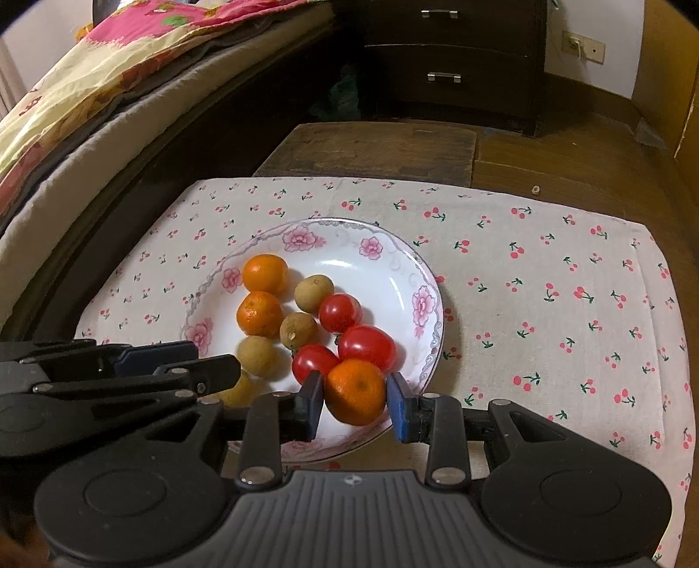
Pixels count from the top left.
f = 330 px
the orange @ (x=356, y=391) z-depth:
134 mm.
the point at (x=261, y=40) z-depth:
447 mm.
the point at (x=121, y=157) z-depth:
303 mm.
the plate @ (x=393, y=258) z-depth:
233 mm.
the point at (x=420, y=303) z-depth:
210 mm.
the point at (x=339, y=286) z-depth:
248 mm.
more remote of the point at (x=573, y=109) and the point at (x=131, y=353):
The point at (x=573, y=109).
